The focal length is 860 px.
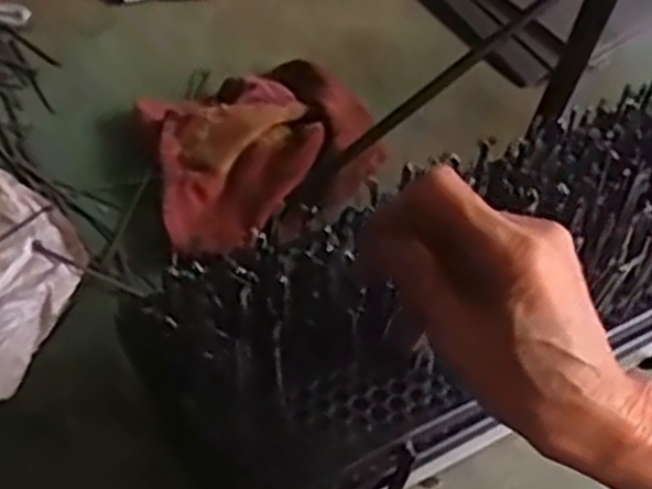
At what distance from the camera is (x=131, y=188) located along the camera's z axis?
0.64m

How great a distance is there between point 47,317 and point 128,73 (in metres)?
0.27

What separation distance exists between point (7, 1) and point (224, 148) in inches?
11.44

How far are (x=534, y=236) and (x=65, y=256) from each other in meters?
0.36

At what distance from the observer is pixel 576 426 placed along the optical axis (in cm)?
33.6

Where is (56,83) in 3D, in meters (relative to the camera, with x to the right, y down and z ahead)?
(-0.228, -0.136, 0.719)

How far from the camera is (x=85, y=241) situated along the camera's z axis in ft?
1.96

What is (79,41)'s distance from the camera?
758mm

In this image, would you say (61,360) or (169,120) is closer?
(61,360)

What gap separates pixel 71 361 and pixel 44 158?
0.20 meters

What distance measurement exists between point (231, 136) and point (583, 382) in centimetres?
36.9

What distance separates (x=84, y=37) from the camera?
76.1 centimetres

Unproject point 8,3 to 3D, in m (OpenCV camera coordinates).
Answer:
(-0.277, -0.210, 0.741)

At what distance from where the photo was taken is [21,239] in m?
0.59

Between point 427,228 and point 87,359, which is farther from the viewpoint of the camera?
point 87,359

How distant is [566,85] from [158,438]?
13.09 inches

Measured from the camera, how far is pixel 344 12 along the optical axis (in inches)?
32.92

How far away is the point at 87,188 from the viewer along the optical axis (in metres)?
0.64

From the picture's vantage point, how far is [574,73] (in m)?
0.54

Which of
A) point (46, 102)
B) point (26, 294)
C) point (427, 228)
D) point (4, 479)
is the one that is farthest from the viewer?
point (46, 102)

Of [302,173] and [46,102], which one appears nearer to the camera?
[302,173]

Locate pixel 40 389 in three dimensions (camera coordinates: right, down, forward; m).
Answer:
(-0.174, 0.088, 0.517)

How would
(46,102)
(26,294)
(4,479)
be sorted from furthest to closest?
(46,102)
(26,294)
(4,479)
